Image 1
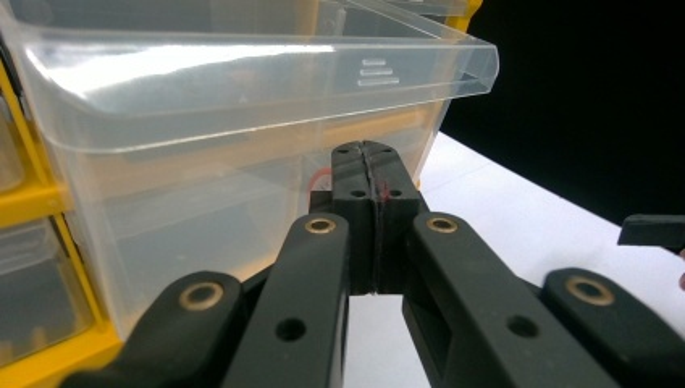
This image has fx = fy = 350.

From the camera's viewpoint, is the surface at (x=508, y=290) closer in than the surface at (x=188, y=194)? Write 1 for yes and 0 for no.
1
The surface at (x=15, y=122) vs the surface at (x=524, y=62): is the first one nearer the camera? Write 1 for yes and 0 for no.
1
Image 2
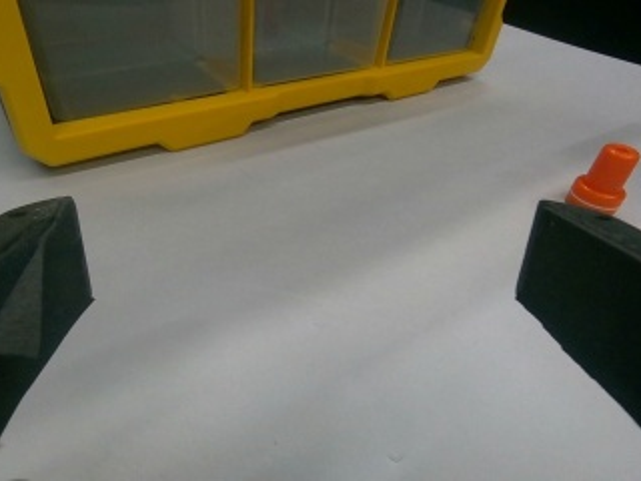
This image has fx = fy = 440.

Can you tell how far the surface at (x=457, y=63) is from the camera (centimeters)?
around 39.1 cm
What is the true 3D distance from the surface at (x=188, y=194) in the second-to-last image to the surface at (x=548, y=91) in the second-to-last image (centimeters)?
around 73.3 cm
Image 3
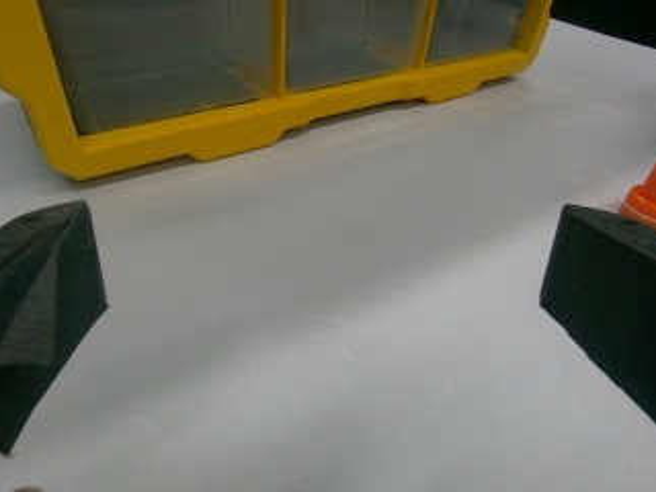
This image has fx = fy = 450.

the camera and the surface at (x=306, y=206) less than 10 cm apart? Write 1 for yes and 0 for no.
0
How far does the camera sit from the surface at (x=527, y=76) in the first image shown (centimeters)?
around 70.7 cm
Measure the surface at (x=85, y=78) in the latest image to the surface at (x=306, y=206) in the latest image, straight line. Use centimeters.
around 12.4 cm
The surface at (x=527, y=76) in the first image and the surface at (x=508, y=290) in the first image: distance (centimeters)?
around 77.6 cm
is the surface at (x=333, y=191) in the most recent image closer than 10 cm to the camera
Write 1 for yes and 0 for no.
0
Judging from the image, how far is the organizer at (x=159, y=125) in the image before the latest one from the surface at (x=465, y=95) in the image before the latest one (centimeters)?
around 27.7 cm
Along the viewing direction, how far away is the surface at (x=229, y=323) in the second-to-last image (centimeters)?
around 16.7 cm
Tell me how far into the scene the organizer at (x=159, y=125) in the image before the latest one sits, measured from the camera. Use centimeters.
around 24.3 cm
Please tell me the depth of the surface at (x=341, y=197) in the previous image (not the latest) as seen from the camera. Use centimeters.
around 24.7 cm
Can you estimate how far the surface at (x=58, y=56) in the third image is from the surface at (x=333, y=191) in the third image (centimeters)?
around 14.8 cm
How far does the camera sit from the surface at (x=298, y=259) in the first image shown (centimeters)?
around 6.9 cm
